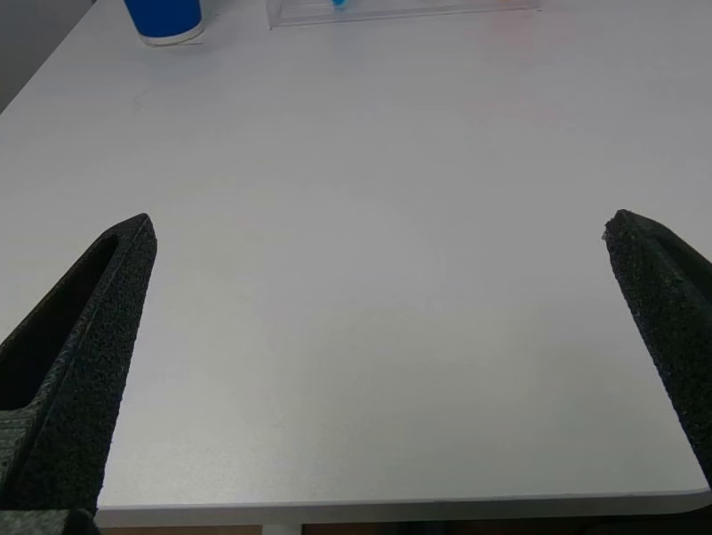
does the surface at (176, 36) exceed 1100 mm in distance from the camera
no
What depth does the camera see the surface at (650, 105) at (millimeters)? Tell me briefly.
391 mm, roughly.
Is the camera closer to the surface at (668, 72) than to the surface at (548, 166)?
no
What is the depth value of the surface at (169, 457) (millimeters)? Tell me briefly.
Close to 236 mm.
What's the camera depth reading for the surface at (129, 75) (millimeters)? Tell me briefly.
Around 475 mm.
